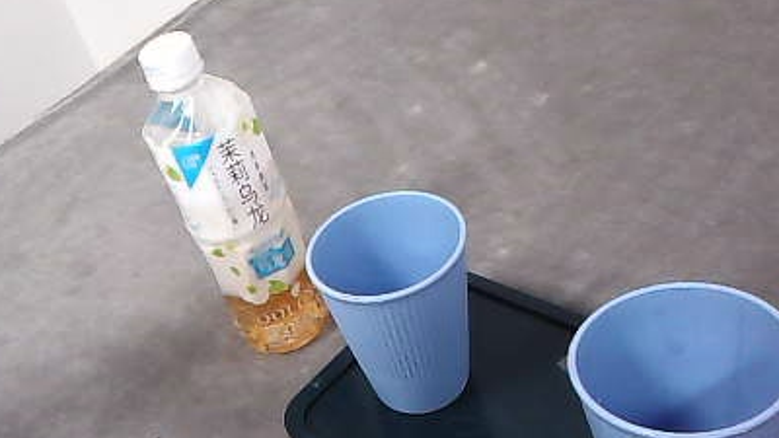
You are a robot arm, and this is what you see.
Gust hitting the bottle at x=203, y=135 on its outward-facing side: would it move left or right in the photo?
Right.
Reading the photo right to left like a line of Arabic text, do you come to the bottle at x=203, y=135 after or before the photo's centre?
After.
